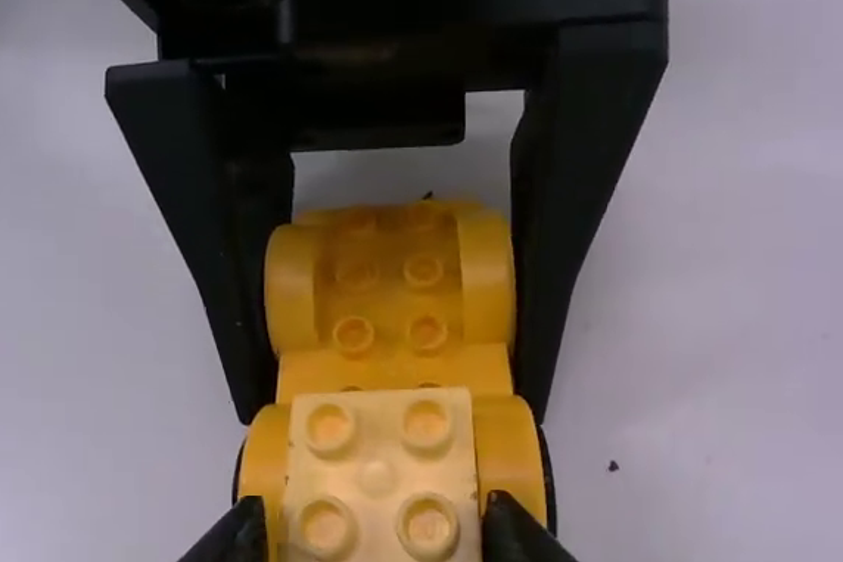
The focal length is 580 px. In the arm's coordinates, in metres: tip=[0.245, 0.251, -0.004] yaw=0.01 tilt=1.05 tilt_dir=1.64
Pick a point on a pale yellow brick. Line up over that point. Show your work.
Pale yellow brick: pixel (379, 558)
Going straight down, the gripper lands at: (377, 525)
Offset right in the image ≈ 0.000 m
Offset up in the image ≈ -0.006 m
Image right, in the arm's axes = (cos(yaw), sin(yaw)) = (cos(0.01), sin(0.01)) = (1.000, 0.010)
Image up, in the arm's axes = (-sin(yaw), cos(yaw)) = (-0.010, 1.000)
Move = offset right · image right + offset up · image up = 0.000 · (1.000, 0.010) + (-0.006) · (-0.010, 1.000) = (0.000, -0.006) m
Goal = tip + move = (0.245, 0.251) + (0.000, -0.006) = (0.245, 0.245) m
Length of the move = √(0.000² + (-0.006)²) = 0.006 m
Lined up to begin with (within 0.02 m)? 0.006 < 0.02, so yes
